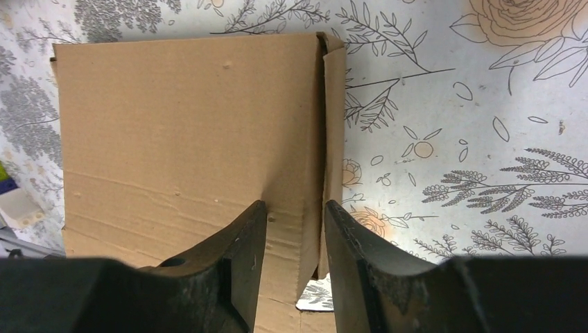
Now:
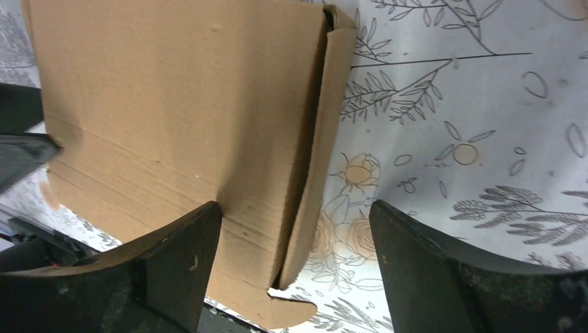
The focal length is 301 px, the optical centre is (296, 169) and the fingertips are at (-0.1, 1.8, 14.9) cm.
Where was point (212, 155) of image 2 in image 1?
[230, 177]
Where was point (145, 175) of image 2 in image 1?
[164, 210]
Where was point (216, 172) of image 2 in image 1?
[235, 192]
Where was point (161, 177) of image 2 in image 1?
[180, 209]
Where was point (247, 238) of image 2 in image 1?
[270, 252]
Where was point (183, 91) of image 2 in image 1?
[200, 123]
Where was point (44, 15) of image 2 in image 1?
[71, 83]
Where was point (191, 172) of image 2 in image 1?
[210, 197]
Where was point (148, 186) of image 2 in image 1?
[167, 221]
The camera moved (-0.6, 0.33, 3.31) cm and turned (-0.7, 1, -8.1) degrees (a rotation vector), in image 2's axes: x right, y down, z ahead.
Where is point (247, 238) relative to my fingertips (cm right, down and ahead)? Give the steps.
Match in image 1: (270, 252)
Lens distortion: small
Without the rotation = (270, 252) rotated by (0.7, -1, 8.1) degrees = (254, 243)
Disparity in x = 254 - 247 = 7 px, too small to triangulate
Depth ≈ 14.9 cm
Right of the camera = (x - centre x) · depth / focal length = (247 - 296) · 14.9 / 301 = -2.4 cm
Down from the camera = (y - centre y) · depth / focal length = (238 - 169) · 14.9 / 301 = 3.4 cm
From the fingertips = (right, down, depth) - fingertips = (-2.4, 3.4, 14.9) - (-0.1, 1.8, 14.9) = (-2.3, 1.6, 0.0) cm
Would closing now pinch that exact spot? maybe
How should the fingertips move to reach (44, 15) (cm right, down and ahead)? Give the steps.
Match in image 1: (71, 83)
Lens distortion: small
Without the rotation = (71, 83) rotated by (0.7, -1, 8.1) degrees = (77, 46)
Disparity in x = 77 - 44 = 33 px
Pixels from centre = 77 - 296 = -219 px
Depth = (focal length · move right - pixels from centre · move ahead) / disparity = (301 · (-0.6) - (-219) · 3.31) / 33 = (-180.6 - (-724.89)) / 33 = 544.29 / 33 = 16.5 cm
Right of the camera ≈ -14.0 cm
Down from the camera ≈ -8.6 cm
From the fingertips = (right, down, depth) - fingertips = (-14.0, -8.6, 16.5) - (-0.1, 1.8, 14.9) = (-13.9, -10.4, 1.6) cm
Would closing now pinch that exact spot? no
